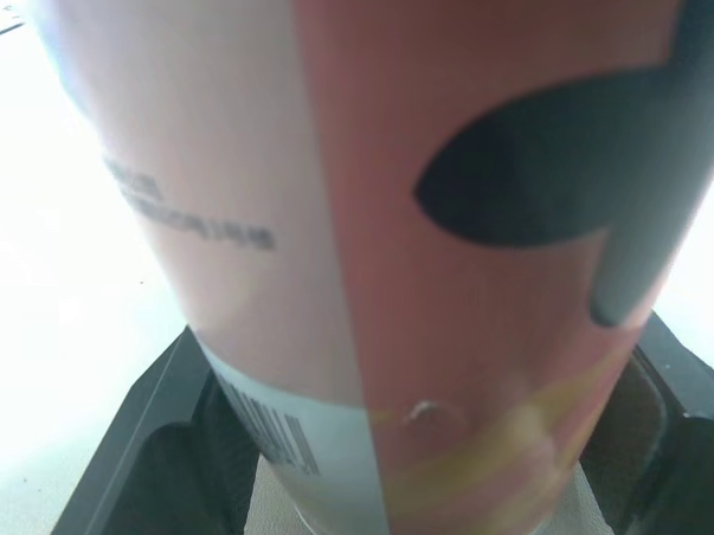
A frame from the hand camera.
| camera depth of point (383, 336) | 5 centimeters |
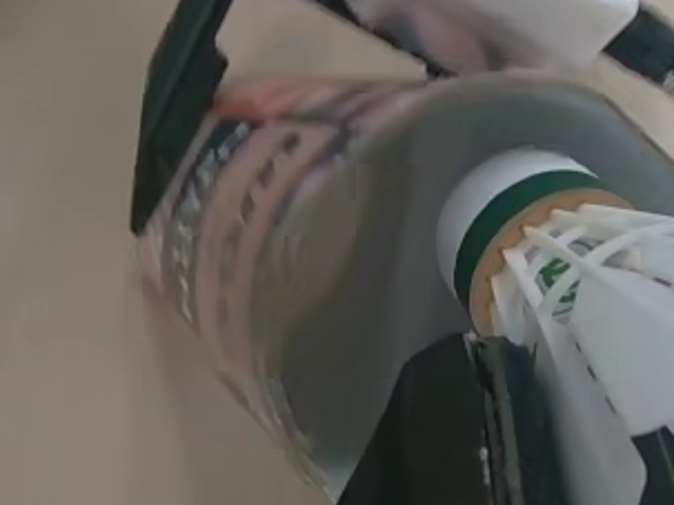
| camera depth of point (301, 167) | 13 centimeters |
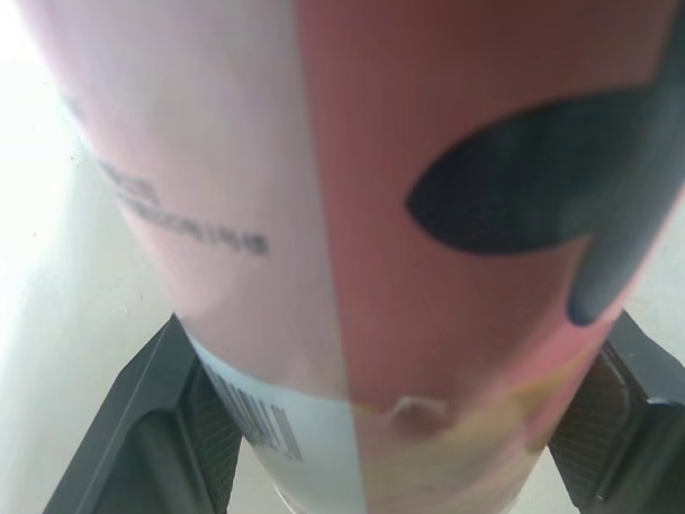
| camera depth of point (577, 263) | 5 centimeters |
